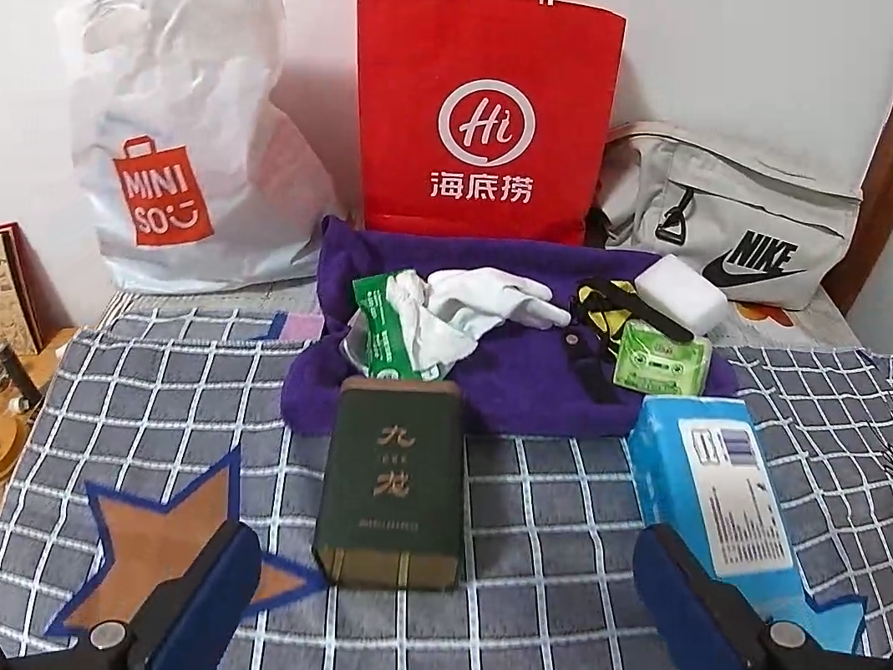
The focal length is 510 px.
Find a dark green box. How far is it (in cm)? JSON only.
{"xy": [393, 478], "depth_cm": 27.7}
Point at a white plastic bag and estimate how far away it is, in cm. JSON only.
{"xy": [180, 144], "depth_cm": 31.8}
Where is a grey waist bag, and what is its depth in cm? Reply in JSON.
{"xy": [732, 210], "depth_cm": 44.8}
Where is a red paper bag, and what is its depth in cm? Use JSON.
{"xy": [489, 119], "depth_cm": 40.3}
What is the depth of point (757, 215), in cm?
44.9
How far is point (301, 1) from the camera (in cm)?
39.7
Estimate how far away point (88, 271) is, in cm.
61.8
